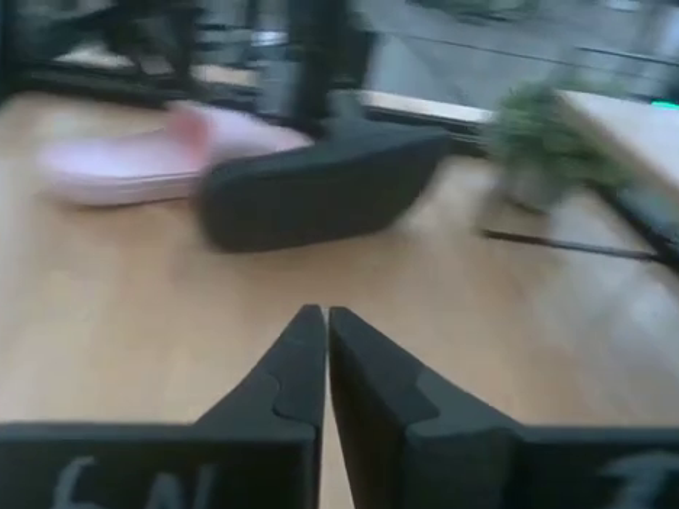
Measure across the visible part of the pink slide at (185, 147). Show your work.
Actual size ~ 19.2 cm
Edges: (53, 192), (262, 122)
Size in pixels = sqrt((262 - 53)**2 + (192 - 122)**2) = 220 px
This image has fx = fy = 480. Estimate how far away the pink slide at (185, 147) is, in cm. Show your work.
Distance = focal length * actual size / size in pixels = 480 * 19.2 / 220 = 41.9 cm
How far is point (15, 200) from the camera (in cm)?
39.0
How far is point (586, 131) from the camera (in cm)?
33.7
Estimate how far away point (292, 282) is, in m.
0.37
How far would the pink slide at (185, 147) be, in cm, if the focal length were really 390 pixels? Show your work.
Distance = focal length * actual size / size in pixels = 390 * 19.2 / 220 = 34.0 cm
